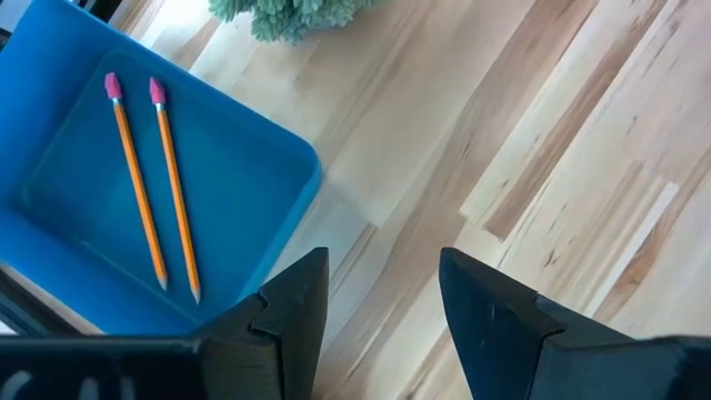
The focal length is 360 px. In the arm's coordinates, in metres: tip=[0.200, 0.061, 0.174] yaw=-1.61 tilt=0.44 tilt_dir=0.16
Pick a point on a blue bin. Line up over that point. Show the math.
Blue bin: pixel (67, 233)
Where the gripper would land: (393, 244)
Gap right in the picture ≈ -0.298 m
Gap up in the picture ≈ 0.010 m
Picture right, in the arm's axes = (cos(yaw), sin(yaw)) = (cos(-1.61), sin(-1.61)) = (-0.039, -0.999)
Picture up, in the arm's axes = (-sin(yaw), cos(yaw)) = (0.999, -0.039)
Move = gap right × picture right + gap up × picture up = -0.298 × (-0.039, -0.999) + 0.010 × (0.999, -0.039) = (0.022, 0.297) m
Goal = tip + move = (0.200, 0.061) + (0.022, 0.297) = (0.222, 0.358) m
Distance to move = √(0.022² + 0.297²) = 0.298 m
Already lined up (within 0.02 m)? 0.298 ≥ 0.02, so no
